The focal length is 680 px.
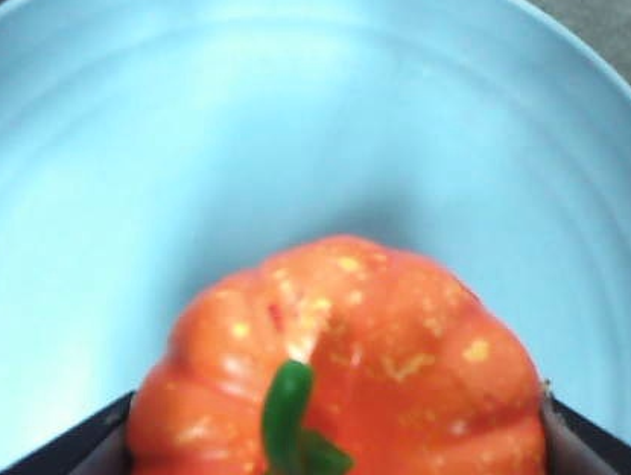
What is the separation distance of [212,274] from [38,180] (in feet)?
0.144

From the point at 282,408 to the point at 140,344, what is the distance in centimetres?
6.9

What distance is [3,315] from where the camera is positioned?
0.521ft

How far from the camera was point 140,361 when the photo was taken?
161 millimetres

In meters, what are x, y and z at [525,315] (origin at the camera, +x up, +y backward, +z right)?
(-0.019, -0.167, 0.052)

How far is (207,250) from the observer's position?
0.165 metres

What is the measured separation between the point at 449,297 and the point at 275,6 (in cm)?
8.2

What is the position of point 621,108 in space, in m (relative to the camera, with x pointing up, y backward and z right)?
(0.028, -0.152, 0.068)

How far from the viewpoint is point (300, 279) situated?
0.114 meters

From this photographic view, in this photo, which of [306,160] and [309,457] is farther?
[306,160]

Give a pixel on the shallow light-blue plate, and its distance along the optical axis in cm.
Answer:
(22, 189), 15.8 cm

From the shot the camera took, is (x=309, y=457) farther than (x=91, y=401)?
No

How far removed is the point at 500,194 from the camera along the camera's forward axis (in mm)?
168

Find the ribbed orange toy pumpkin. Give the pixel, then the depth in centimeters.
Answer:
(341, 433), 10.5 centimeters

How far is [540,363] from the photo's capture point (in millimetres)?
166

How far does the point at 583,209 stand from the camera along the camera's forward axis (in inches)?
6.49

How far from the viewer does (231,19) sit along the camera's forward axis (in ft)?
0.521

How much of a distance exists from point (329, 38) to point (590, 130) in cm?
6.4
